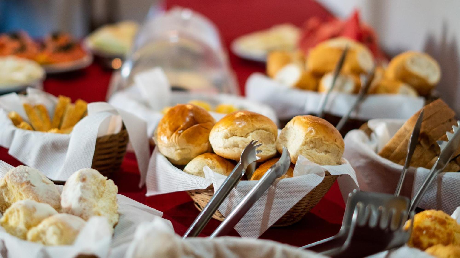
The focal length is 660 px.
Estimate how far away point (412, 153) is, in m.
0.897
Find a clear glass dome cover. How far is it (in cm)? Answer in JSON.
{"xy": [181, 53], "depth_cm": 150.7}
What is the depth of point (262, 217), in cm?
80.8
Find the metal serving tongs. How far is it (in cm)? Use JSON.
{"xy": [224, 189], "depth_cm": 78.5}
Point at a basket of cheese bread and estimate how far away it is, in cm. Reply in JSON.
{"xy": [225, 148], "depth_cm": 85.4}
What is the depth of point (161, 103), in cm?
117.1
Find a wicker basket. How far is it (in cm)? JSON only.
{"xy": [287, 216], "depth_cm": 84.2}
